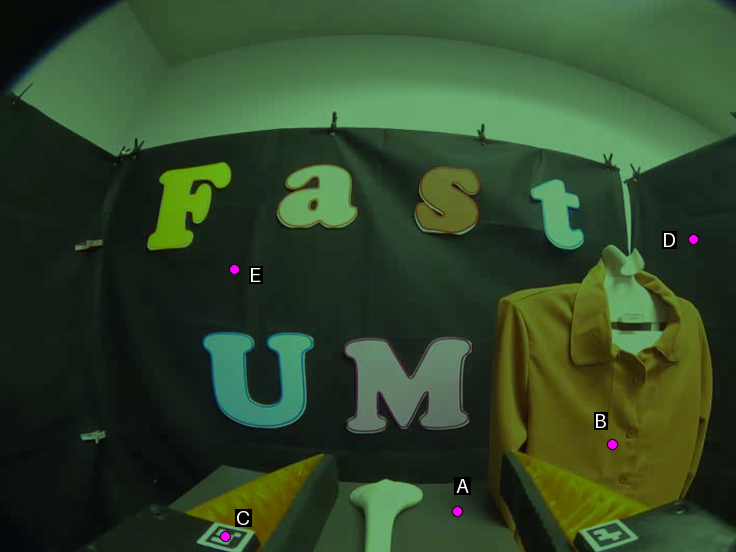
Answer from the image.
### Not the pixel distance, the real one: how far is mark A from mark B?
about 10.8 in

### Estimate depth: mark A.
about 15.5 in

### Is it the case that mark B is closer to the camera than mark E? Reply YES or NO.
YES

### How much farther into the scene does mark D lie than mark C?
about 26.0 in

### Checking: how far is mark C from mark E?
about 37.5 in

